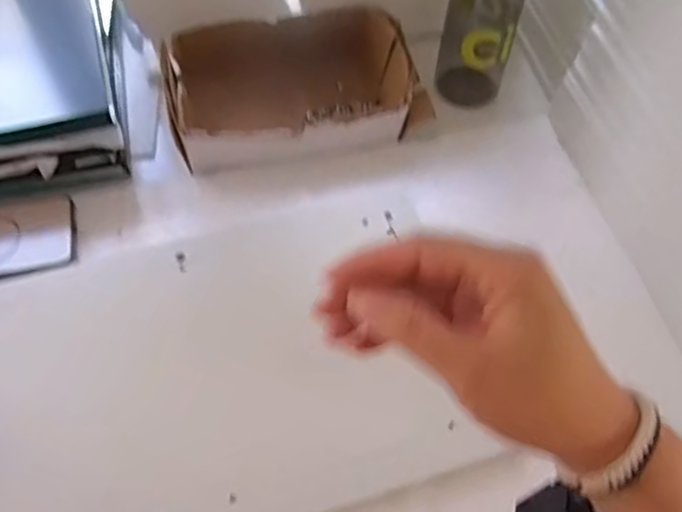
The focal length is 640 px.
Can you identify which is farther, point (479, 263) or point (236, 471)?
point (236, 471)

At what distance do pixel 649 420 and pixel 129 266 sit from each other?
0.44 m

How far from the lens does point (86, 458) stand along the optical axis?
46.9 centimetres

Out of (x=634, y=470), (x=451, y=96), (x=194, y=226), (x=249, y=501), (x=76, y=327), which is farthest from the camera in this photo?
(x=451, y=96)

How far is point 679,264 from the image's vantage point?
0.54 meters

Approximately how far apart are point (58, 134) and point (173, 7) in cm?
20.3

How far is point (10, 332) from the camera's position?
0.52m

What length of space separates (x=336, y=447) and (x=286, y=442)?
0.122ft

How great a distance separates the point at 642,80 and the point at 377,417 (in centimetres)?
36.0

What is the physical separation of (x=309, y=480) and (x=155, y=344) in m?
0.16

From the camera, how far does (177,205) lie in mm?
613

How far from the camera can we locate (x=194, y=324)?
0.53m

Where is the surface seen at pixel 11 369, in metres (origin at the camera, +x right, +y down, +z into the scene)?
(-0.256, 0.088, 0.503)

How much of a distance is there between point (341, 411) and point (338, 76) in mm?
398

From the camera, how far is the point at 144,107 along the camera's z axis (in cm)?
70.0

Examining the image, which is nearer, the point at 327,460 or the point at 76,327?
the point at 327,460

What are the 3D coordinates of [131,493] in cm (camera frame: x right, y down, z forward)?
(-14.8, 16.7, 45.8)

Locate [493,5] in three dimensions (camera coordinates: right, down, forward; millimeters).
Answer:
(164, -270, 679)

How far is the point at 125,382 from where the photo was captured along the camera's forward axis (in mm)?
499

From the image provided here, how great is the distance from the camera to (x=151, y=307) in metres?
0.53

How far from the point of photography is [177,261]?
1.835 feet

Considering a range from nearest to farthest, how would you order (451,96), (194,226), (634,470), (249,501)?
(634,470) → (249,501) → (194,226) → (451,96)

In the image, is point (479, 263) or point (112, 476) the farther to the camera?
point (112, 476)
